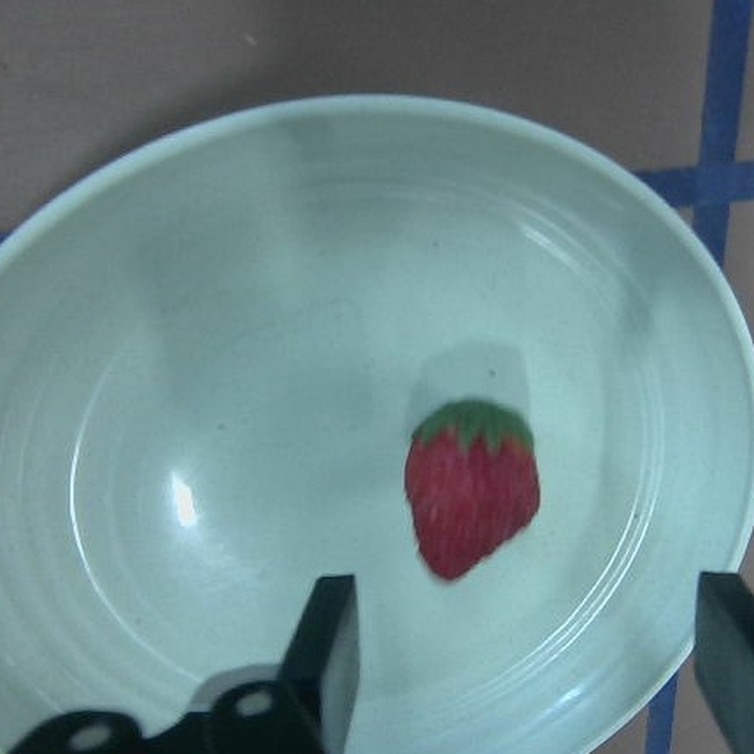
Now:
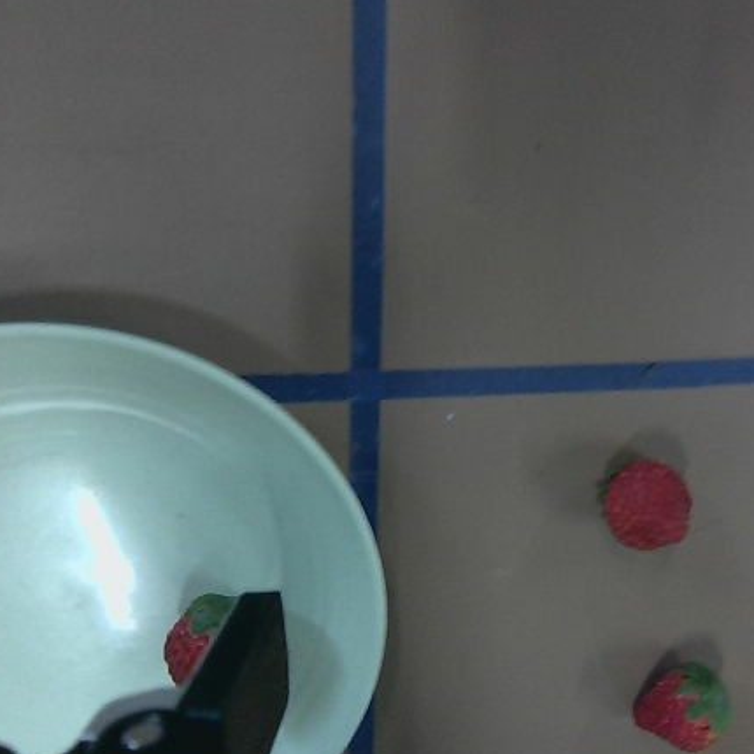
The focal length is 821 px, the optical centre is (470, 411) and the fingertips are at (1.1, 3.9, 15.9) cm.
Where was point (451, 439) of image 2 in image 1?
out of view
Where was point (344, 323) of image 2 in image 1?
[696, 102]
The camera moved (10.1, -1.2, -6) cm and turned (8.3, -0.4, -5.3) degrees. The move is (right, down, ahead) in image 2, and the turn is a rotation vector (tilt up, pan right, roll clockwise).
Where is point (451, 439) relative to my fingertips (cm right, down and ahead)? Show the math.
Match in image 1: out of view, so can't triangulate
Estimated depth ≈ 28.2 cm
Right of the camera = (x - centre x) · depth / focal length = (451 - 470) · 28.2 / 821 = -0.7 cm
Down from the camera = (y - centre y) · depth / focal length = (439 - 411) · 28.2 / 821 = 1.0 cm
Offset = (right, down, depth) - fingertips = (-0.7, 1.0, 28.2) - (1.1, 3.9, 15.9) = (-1.8, -2.9, 12.3) cm
If I closed now, would that point be between the fingertips? no
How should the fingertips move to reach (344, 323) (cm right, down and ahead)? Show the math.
Match in image 1: (696, 102)
Lens distortion: small
Corrected for the turn = (696, 102) rotated by (-8.3, 0.4, 5.3) degrees = (714, 252)
Shift in x = 714 - 344 = 370 px
Pixels from centre = 714 - 470 = 244 px
Depth = (focal length · move right - pixels from centre · move ahead) / shift = (821 · 10.1 - 244 · (-6)) / 370 = (8292.1 - (-1464)) / 370 = 9756.1 / 370 = 26.4 cm
Right of the camera = (x - centre x) · depth / focal length = (344 - 470) · 26.4 / 821 = -4.1 cm
Down from the camera = (y - centre y) · depth / focal length = (323 - 411) · 26.4 / 821 = -2.8 cm
Offset = (right, down, depth) - fingertips = (-4.1, -2.8, 26.4) - (1.1, 3.9, 15.9) = (-5.2, -6.7, 10.5) cm
If I closed now, would that point be between the fingertips? no
